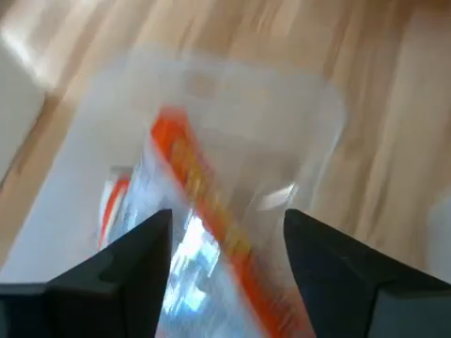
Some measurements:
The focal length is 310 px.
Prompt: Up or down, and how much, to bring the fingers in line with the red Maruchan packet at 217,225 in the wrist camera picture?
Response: 0.9 centimeters down

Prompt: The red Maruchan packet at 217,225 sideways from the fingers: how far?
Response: 0.5 centimeters left

